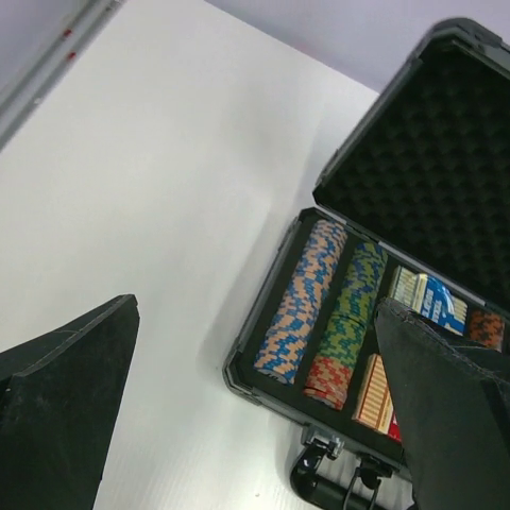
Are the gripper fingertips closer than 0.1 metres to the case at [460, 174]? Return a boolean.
false

